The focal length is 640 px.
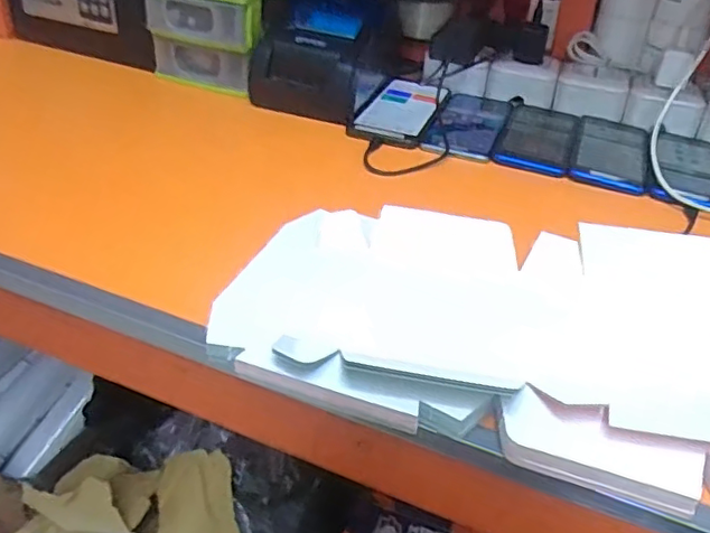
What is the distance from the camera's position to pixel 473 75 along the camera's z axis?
778 mm

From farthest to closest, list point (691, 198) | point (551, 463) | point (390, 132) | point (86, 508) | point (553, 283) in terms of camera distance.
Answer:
1. point (86, 508)
2. point (390, 132)
3. point (691, 198)
4. point (553, 283)
5. point (551, 463)

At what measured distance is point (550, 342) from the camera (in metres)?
0.41

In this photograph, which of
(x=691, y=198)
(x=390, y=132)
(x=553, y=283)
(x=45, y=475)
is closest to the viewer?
(x=553, y=283)

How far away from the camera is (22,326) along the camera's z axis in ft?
3.53

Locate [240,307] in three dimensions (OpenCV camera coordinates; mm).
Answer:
(-70, 25, 394)

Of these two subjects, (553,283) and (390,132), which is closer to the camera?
(553,283)

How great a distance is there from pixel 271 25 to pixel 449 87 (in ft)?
0.75

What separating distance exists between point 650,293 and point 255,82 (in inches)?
19.37

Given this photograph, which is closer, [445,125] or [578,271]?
[578,271]

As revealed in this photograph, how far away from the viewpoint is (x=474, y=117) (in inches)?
28.42

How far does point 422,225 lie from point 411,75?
0.47m

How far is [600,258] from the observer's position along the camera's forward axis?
439mm

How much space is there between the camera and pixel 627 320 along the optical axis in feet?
1.37

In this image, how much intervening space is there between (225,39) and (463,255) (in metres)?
0.43

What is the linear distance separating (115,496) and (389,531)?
0.36m

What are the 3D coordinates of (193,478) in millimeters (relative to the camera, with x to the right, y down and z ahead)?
(-206, 270, 835)

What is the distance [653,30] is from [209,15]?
538 millimetres

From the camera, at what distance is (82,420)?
998 millimetres

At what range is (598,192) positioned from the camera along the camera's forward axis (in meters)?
0.60

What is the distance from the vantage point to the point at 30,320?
3.561ft

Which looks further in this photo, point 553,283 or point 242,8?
point 242,8

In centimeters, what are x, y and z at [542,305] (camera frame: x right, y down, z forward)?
(12.7, 2.6, 42.8)
